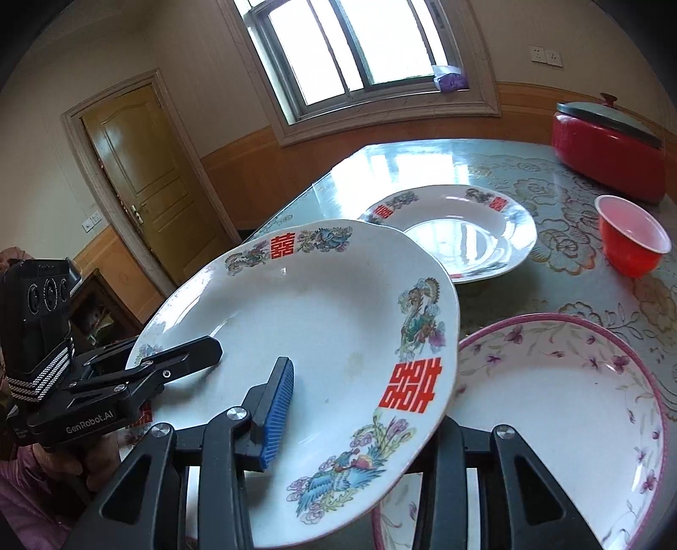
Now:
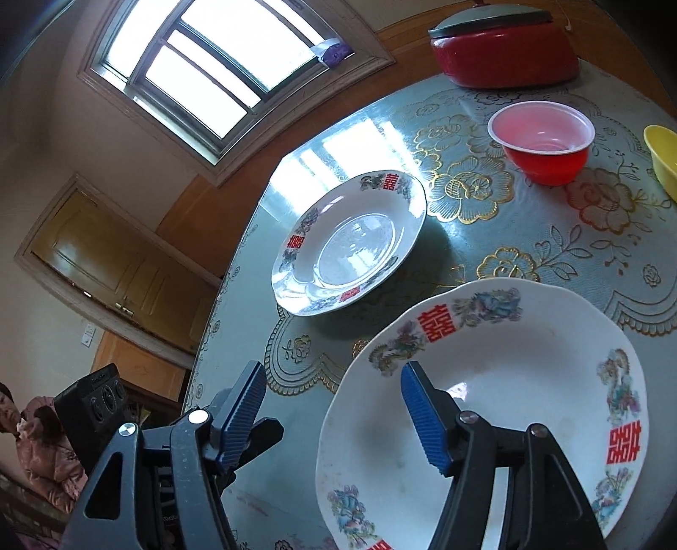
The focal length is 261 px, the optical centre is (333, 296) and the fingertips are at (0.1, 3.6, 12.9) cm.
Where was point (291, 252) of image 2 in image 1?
[375, 218]
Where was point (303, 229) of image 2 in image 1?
[394, 205]
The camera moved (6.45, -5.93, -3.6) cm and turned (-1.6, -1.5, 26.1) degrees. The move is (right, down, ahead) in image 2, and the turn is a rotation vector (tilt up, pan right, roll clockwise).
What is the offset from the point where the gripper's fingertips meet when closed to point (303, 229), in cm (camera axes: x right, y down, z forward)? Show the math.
Match in image 1: (394, 205)
Lens distortion: too large to triangulate
Depth by eye ≈ 34.5 cm
Right of the camera ≈ -4.1 cm
Down from the camera ≈ -9.0 cm
Offset = (right, down, depth) - fingertips = (-4.1, -9.0, 34.5) - (0.1, 3.6, 12.9) = (-4.2, -12.6, 21.6) cm
If I closed now, would that point be between the fingertips? no
